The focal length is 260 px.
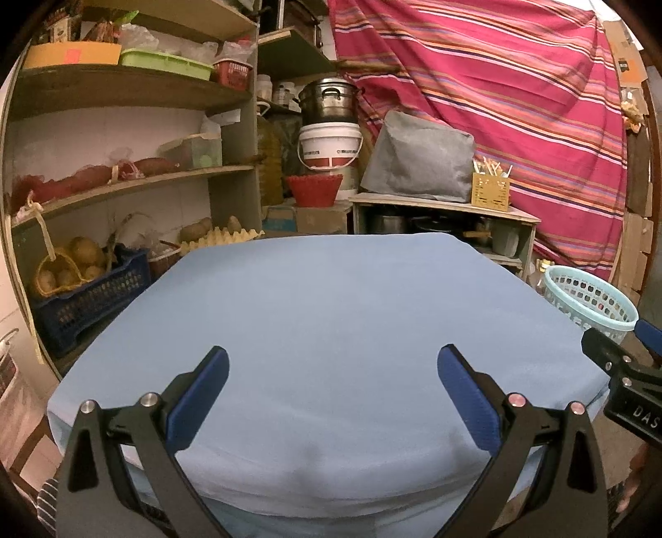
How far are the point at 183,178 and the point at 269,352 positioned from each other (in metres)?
0.655

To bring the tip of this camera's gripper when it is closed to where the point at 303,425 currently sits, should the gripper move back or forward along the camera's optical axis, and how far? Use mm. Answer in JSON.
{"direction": "forward", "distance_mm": 51}

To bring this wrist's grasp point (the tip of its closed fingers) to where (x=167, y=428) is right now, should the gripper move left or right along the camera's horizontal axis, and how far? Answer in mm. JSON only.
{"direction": "left", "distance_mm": 52}

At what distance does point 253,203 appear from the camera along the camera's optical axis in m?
0.958

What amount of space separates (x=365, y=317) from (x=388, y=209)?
0.856m

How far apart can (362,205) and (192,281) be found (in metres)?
0.707

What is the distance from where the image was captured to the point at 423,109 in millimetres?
1049

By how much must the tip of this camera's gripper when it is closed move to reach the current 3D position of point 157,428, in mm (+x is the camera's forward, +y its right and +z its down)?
(-77, -53, 13)

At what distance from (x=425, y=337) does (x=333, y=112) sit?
1095 mm

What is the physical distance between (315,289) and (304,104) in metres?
1.044

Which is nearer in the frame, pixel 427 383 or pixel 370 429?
pixel 370 429

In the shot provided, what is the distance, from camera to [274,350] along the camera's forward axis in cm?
27.0

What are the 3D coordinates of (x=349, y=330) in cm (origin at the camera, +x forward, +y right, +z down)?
(30.3, 2.1, 7.0)

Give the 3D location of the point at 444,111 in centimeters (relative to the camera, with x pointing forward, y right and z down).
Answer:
(101.4, 57.1, -81.2)

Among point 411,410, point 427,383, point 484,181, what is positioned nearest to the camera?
point 411,410

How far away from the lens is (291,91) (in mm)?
1140

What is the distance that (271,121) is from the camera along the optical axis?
113.2cm

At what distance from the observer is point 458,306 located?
33.2cm

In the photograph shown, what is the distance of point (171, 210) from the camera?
83.2 centimetres

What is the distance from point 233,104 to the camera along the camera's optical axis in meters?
0.812

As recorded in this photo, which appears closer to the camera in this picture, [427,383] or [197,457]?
[197,457]

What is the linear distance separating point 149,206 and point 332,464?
0.954m

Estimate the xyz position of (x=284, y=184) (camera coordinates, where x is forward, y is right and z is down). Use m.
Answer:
(1.230, -0.241, -0.442)

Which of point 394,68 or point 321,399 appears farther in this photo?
point 394,68

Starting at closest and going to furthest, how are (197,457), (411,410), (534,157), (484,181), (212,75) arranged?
(197,457) < (411,410) < (212,75) < (484,181) < (534,157)

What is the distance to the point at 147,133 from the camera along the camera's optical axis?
2.027ft

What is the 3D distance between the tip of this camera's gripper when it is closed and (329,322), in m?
0.193
